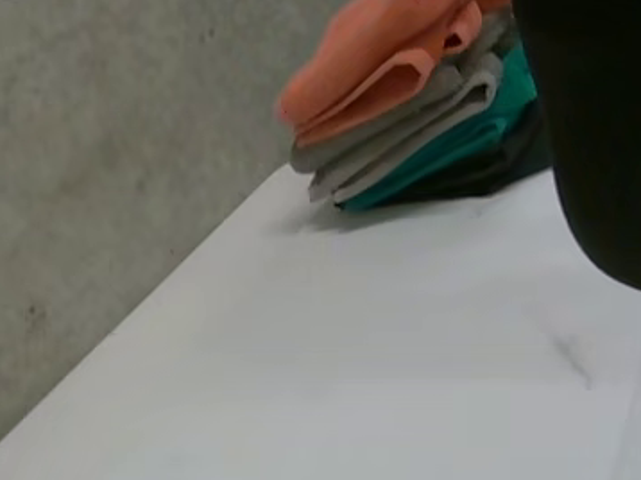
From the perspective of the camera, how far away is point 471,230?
58.4 cm

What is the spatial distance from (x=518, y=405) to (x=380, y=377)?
99 mm

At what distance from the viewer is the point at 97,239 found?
76.3 centimetres

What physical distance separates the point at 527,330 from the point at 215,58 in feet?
2.058

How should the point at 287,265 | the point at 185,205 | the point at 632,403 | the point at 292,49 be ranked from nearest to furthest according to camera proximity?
1. the point at 632,403
2. the point at 287,265
3. the point at 185,205
4. the point at 292,49

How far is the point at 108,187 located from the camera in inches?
30.71

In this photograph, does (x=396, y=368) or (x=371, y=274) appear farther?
(x=371, y=274)

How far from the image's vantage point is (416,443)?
1.332 feet

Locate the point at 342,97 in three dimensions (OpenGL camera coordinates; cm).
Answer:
(1.8, 12.2, -60.5)

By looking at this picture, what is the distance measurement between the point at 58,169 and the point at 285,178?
1.039 feet

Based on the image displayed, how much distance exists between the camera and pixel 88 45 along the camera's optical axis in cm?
77.5

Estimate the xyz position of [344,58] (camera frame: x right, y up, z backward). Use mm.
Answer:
(19, 149, -575)

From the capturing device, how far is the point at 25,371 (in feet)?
2.243

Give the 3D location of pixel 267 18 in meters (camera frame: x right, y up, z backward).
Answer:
(-0.078, 0.327, -1.021)

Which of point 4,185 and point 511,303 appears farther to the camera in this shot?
point 4,185

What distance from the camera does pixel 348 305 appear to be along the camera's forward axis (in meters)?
0.570

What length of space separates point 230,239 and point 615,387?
529 millimetres

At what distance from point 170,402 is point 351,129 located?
11.04 inches

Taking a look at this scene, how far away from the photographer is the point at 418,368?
0.463 m

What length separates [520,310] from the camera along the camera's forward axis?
0.470 meters

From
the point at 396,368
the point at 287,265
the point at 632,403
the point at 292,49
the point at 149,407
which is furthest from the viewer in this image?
the point at 292,49

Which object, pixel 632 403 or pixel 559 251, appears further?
pixel 559 251

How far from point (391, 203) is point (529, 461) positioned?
1.181 feet
